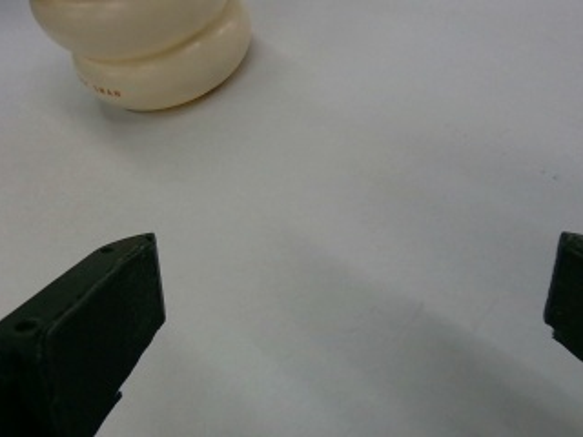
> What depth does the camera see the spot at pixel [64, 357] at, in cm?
6.3 centimeters
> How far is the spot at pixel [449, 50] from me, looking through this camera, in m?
0.211 meters
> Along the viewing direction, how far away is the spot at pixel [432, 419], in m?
0.117 meters
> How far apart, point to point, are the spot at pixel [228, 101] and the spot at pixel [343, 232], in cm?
10.8 centimeters
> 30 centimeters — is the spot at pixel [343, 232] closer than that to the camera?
yes
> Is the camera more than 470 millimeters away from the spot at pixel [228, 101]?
no
